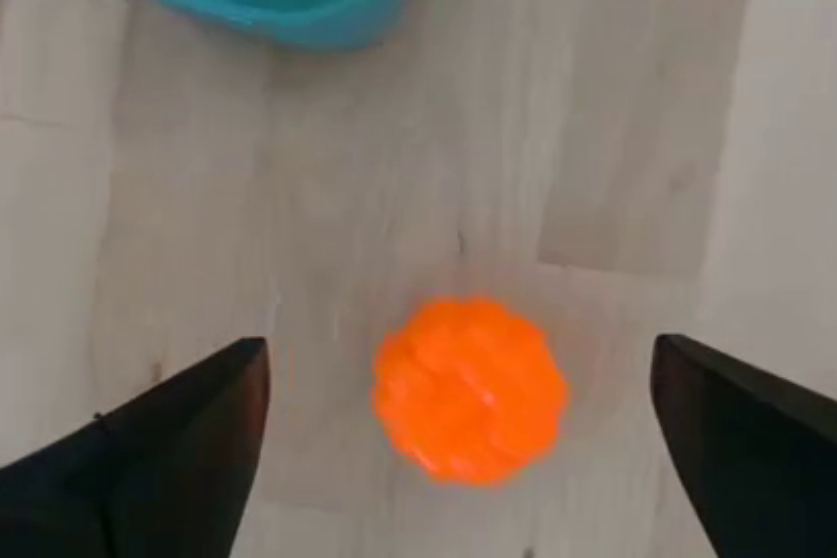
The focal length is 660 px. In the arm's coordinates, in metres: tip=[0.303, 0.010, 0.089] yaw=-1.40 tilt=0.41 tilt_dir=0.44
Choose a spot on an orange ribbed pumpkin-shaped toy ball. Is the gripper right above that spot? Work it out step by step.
Orange ribbed pumpkin-shaped toy ball: at (470, 392)
Spot straight below the gripper: (462, 319)
Offset right in the image ≈ 0.003 m
Offset up in the image ≈ -0.021 m
Image right, in the arm's axes = (cos(yaw), sin(yaw)) = (cos(-1.40), sin(-1.40)) = (0.170, -0.985)
Image up, in the arm's axes = (-sin(yaw), cos(yaw)) = (0.985, 0.170)
Move = offset right · image right + offset up · image up = 0.003 · (0.170, -0.985) + (-0.021) · (0.985, 0.170) = (-0.020, -0.007) m
Target = tip + move = (0.303, 0.010) + (-0.020, -0.007) = (0.283, 0.003) m
Length of the move = √((-0.020)² + (-0.007)²) = 0.021 m
Lined up (within 0.02 m)? 0.021 ≥ 0.02, so no
